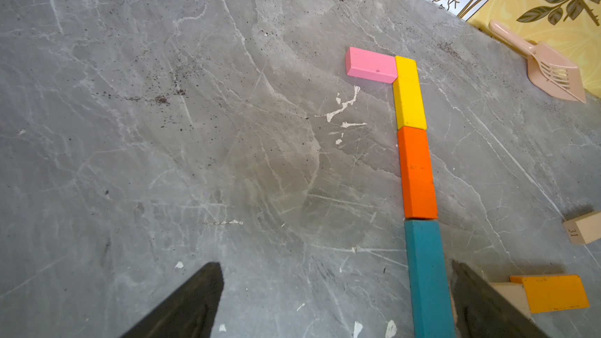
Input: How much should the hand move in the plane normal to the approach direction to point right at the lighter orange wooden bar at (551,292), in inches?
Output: 8.7in to the right / 5.7in down
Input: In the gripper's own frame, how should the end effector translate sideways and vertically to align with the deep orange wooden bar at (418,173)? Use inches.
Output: 3.5in to the right / 1.8in down
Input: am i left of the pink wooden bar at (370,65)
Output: yes
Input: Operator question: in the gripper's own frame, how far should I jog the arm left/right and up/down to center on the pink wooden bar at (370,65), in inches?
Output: 1.7in to the right / 1.6in up
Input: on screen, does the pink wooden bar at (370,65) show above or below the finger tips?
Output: above
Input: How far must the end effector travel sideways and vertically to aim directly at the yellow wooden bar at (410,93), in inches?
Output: 3.6in to the right / 0.5in up
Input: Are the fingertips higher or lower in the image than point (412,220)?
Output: lower
